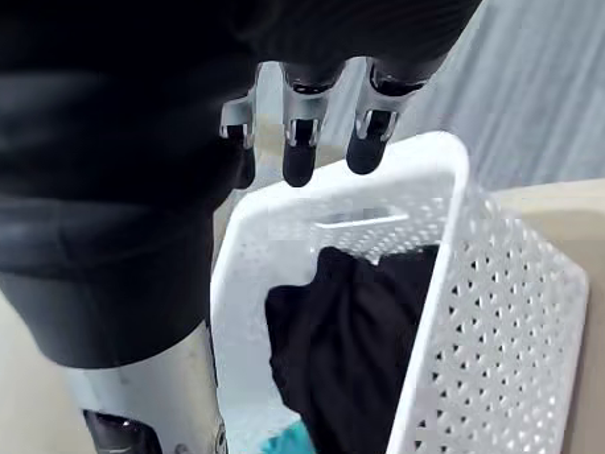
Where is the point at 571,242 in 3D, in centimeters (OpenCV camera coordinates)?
(15.9, 1.1, 26.0)

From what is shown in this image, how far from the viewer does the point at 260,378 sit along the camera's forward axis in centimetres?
37.3

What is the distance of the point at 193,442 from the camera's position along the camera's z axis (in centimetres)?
6.9

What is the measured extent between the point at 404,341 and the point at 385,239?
76 mm

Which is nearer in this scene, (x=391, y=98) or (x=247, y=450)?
(x=391, y=98)

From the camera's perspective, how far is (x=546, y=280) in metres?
0.219

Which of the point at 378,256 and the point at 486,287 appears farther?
the point at 378,256

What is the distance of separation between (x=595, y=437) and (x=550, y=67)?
2.630 feet

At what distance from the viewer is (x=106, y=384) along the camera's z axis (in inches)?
2.32

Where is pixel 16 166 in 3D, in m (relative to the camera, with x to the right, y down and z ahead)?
(-0.035, -0.007, 0.046)

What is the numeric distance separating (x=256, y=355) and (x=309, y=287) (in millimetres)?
88

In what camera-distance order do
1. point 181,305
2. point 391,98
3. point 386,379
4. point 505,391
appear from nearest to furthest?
point 181,305 < point 391,98 < point 505,391 < point 386,379

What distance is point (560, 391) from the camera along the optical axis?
221mm

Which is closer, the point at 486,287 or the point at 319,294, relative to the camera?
the point at 486,287

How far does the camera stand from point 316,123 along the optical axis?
0.573 feet

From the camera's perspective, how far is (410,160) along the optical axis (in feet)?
0.718

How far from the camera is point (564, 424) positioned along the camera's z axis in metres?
0.219

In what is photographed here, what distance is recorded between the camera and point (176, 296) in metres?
0.060

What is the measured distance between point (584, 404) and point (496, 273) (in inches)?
3.88

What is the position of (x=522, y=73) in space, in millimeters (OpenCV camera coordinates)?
(424, -295, 880)

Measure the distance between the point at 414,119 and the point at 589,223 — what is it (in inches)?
33.58

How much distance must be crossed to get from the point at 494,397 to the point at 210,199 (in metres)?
0.183

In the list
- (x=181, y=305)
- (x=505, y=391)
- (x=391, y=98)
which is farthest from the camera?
(x=505, y=391)
